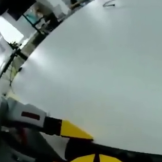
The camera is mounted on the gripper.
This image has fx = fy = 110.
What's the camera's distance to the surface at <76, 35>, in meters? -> 0.412m
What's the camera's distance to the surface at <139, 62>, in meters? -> 0.174m
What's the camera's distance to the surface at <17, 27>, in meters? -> 3.236m
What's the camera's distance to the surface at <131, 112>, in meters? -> 0.131m
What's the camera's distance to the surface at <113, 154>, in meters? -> 0.104m
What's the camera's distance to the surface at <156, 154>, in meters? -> 0.079m
